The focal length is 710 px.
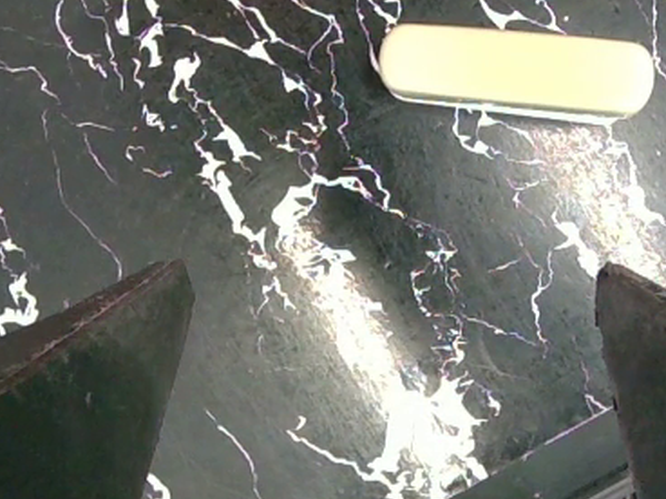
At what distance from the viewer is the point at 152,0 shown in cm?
31.6

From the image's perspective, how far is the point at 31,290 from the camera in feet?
1.11

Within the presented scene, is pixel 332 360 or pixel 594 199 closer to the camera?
pixel 594 199

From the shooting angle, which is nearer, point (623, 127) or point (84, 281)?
point (623, 127)

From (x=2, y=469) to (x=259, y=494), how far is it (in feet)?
0.87

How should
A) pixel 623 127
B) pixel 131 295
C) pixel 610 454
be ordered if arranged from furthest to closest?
pixel 610 454 → pixel 623 127 → pixel 131 295

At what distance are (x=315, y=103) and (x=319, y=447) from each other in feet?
0.51

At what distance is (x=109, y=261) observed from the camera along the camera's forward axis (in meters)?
0.33

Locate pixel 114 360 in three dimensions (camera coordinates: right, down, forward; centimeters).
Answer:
(-3.4, 1.7, 11.8)

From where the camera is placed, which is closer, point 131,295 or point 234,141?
point 131,295

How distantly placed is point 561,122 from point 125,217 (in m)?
0.20

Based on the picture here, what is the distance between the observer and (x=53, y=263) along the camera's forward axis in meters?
0.34

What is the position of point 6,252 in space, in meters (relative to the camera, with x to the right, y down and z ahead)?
(-0.149, 0.000, 0.337)

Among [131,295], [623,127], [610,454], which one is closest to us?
[131,295]

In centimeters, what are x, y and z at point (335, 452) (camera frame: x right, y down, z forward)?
(0.2, 9.2, 33.3)

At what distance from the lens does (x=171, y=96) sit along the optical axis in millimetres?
320

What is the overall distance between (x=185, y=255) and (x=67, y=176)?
6.5cm

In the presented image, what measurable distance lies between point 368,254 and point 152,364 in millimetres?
191

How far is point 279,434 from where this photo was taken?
334mm

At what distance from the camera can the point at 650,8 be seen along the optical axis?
0.29 metres

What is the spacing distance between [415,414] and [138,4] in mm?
224

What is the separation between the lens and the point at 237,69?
0.32 meters

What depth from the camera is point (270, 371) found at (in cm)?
33.1
